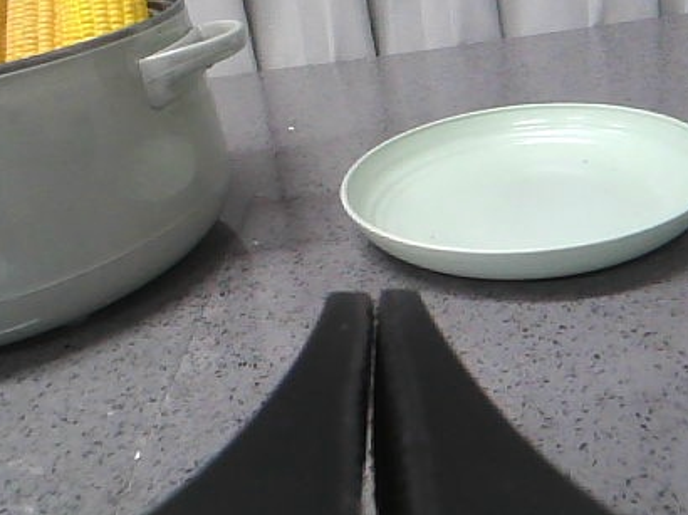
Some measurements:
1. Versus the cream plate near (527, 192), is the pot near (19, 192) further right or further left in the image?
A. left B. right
A.
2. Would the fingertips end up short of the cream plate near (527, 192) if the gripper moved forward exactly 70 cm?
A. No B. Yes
A.
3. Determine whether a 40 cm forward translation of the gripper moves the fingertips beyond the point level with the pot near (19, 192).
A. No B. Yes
B.
